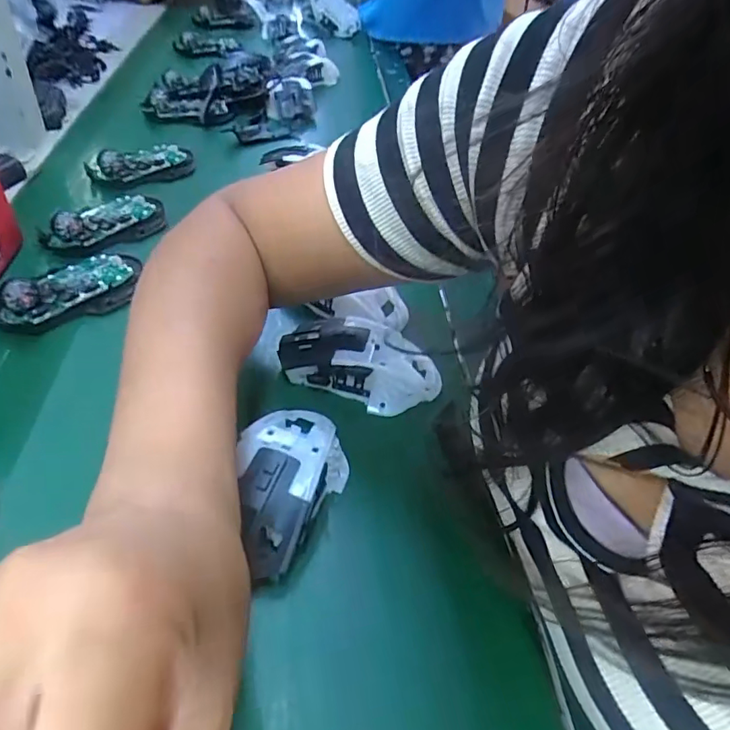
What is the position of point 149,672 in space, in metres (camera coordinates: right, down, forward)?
(-0.042, 0.060, 0.105)

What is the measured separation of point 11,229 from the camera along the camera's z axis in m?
0.44

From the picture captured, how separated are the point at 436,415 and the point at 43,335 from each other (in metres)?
0.29

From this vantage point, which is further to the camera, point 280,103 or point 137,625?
point 280,103

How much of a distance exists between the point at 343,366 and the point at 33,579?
0.845 ft

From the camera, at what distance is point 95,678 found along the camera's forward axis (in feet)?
0.33

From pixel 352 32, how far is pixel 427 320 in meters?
0.83

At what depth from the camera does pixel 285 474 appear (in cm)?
29.0

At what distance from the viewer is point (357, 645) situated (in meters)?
0.31

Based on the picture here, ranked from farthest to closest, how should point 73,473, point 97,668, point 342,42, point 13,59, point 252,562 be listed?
point 342,42 → point 13,59 → point 73,473 → point 252,562 → point 97,668

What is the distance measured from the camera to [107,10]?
99.3cm

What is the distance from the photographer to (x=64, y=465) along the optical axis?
0.37m

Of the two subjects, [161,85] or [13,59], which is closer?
[13,59]

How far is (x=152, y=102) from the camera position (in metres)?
0.69

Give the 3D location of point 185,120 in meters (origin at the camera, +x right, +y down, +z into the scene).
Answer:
(-0.227, -0.310, 0.681)

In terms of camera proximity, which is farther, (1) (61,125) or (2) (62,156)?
(1) (61,125)

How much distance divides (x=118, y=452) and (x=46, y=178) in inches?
20.09

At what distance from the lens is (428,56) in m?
0.98

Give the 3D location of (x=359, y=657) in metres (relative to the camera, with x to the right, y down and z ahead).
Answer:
(-0.003, 0.165, 0.304)

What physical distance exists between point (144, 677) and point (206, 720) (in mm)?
39

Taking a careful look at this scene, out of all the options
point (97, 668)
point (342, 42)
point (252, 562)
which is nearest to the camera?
point (97, 668)

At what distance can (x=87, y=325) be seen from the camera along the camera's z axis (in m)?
0.41

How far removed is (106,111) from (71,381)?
0.45 meters
